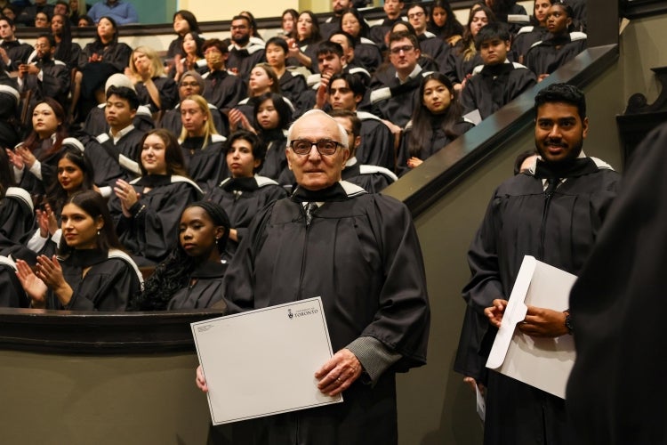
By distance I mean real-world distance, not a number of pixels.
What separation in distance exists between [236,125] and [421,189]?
4256mm

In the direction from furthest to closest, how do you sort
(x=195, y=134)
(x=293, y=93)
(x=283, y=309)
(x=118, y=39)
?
(x=118, y=39) → (x=293, y=93) → (x=195, y=134) → (x=283, y=309)

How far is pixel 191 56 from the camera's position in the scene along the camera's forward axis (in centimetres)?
1059

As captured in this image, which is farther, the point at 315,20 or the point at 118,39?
the point at 118,39

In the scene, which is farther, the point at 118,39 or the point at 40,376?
the point at 118,39

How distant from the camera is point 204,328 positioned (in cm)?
268

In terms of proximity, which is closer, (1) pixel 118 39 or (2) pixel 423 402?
(2) pixel 423 402

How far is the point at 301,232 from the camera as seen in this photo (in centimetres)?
282

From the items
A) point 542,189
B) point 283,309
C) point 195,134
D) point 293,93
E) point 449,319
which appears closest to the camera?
point 283,309

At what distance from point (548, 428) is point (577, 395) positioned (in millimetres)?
1743

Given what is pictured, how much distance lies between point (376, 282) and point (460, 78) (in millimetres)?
5817

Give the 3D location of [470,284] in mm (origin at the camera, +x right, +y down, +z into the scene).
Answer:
(492, 223, 3133)

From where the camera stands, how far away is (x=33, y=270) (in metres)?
5.00

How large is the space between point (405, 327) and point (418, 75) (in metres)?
5.05

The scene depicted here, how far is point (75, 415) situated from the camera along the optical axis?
3.24 metres

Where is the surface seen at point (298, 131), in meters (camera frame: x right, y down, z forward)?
(-0.11, -0.30, 2.82)

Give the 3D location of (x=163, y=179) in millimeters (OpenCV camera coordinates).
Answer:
(-1262, -320, 6441)

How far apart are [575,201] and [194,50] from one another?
8.17 metres

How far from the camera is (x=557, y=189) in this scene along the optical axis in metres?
3.12

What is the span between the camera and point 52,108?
26.3ft

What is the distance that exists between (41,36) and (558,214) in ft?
34.1

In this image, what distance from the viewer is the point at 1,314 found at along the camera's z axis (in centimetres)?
341

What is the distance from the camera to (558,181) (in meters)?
3.13
